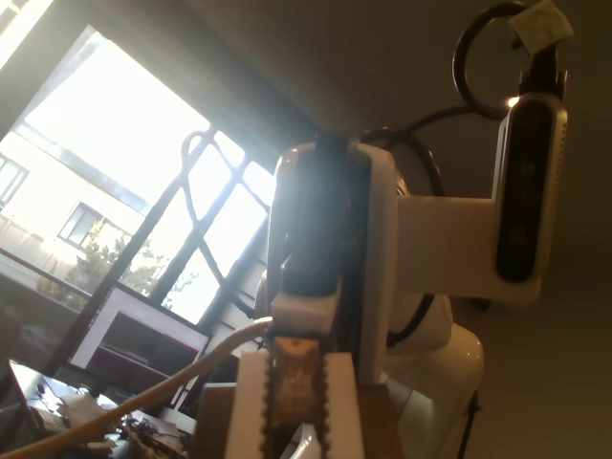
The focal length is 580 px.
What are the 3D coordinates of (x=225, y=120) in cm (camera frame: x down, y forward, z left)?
(-53.5, 277.0, 38.9)

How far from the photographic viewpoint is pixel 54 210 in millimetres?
2792

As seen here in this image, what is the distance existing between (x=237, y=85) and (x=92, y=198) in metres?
0.956

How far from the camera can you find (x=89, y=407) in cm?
185.3

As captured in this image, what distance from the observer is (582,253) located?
103.83 inches

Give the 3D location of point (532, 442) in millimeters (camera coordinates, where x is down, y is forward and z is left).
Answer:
(828, 2338, -893)

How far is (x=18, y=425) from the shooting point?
5.808ft

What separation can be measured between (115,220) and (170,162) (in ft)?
1.314

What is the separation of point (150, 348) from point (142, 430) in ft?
0.908

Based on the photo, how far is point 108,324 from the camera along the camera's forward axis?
194.5 cm

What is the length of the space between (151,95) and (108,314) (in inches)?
52.04

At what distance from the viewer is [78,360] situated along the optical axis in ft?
6.265

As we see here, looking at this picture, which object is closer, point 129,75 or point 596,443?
point 596,443

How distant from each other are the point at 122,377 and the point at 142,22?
4.553 feet

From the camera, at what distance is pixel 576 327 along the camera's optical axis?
2552 mm

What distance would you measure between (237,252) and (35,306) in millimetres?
1031

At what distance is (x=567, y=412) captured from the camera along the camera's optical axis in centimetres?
232.2

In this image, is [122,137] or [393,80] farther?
[122,137]

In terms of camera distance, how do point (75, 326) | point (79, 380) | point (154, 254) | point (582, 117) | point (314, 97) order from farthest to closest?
point (154, 254)
point (75, 326)
point (314, 97)
point (79, 380)
point (582, 117)

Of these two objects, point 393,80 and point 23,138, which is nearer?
point 393,80

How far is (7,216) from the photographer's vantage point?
8.855 feet

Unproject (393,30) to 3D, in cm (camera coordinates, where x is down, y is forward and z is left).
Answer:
(-65.0, 187.3, -27.5)

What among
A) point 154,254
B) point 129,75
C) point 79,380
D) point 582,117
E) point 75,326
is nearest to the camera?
point 582,117
